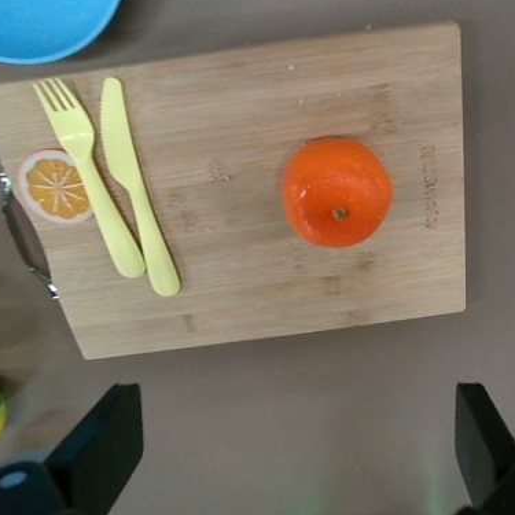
Is the yellow knife rightward of where the gripper currently is? Write 1 for yes and 0 for no. Answer: 0
State the lateral offset of the cutting board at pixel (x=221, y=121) with respect to the gripper tips. Roughly is fine. Answer in a sentence. Answer: The arm's lateral step to align the jaws with the cutting board is 7 centimetres to the left.
Tell me the distance between the camera and the cutting board. Roughly is fine. Answer in a sentence. Answer: From the lens, the cutting board is about 37 centimetres away.
What's the approach-axis offset to the yellow knife from the fingertips? Roughly is fine. Answer in a sentence. Answer: Along the tool axis, the yellow knife sits beyond the tool tip by 23 centimetres.
From the gripper's perspective, how far above or below its aim is the cutting board? Roughly is fine. Answer in a sentence. Answer: Seen from the wrist camera, the cutting board sits off the gripper axis vertically, at 9 centimetres up.
